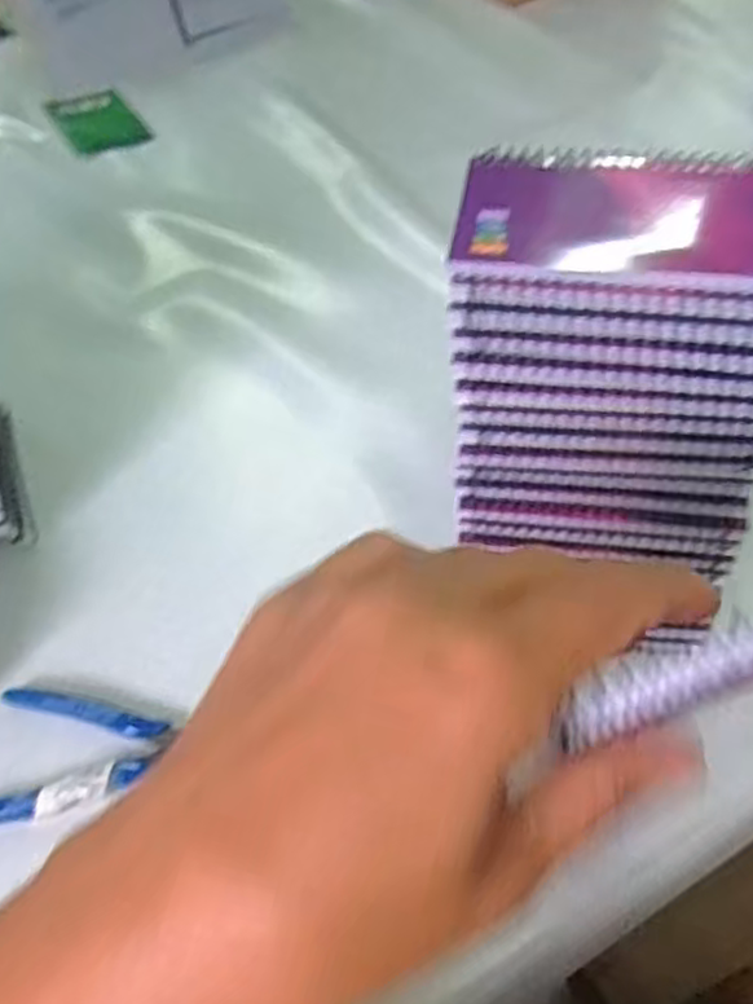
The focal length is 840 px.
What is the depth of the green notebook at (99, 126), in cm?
84.6
